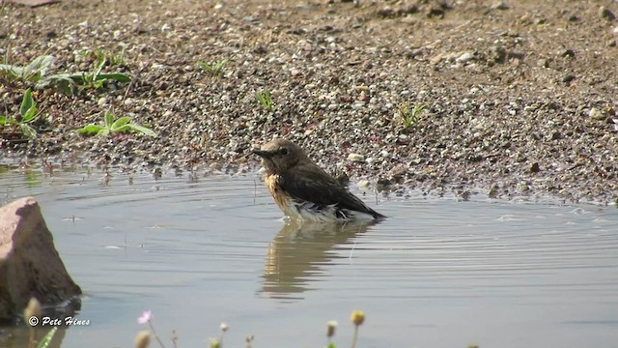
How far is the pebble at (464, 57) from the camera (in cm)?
1179.7
